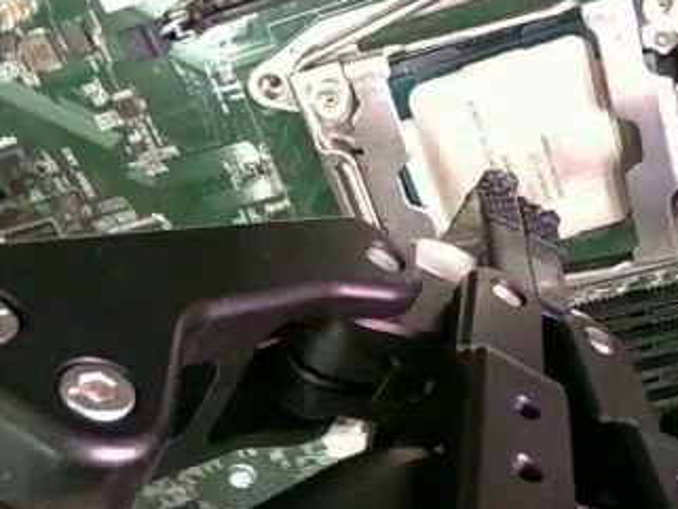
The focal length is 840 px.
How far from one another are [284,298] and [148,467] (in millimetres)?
30

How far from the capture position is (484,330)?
10.4 centimetres

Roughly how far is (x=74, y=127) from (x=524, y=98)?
0.100 m

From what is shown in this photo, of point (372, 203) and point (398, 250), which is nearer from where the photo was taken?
point (398, 250)

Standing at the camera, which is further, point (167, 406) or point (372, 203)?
point (372, 203)

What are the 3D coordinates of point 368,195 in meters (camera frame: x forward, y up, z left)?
(0.188, 0.013, -0.007)

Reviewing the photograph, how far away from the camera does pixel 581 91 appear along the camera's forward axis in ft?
0.544

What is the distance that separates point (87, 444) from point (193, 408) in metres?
0.028

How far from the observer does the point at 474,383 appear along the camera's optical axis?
0.298ft

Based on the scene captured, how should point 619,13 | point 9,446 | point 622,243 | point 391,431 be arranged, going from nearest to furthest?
point 9,446
point 391,431
point 619,13
point 622,243

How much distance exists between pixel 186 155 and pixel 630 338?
0.114m

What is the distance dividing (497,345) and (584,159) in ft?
0.273

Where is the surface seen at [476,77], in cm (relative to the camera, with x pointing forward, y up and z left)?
(16.8, 3.5, -2.8)

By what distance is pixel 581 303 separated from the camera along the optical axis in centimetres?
19.8

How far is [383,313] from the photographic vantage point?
4.29 inches

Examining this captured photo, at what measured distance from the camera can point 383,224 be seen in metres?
0.190

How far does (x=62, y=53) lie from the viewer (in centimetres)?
18.7

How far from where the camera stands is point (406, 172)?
0.595 feet

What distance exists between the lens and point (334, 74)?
17.5 cm

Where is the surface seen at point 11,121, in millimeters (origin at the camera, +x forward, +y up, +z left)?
(197, 29, 72)

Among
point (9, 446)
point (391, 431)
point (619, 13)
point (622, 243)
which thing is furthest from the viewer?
point (622, 243)

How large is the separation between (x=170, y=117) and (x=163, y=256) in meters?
0.103

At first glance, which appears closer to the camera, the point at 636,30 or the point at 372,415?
the point at 372,415
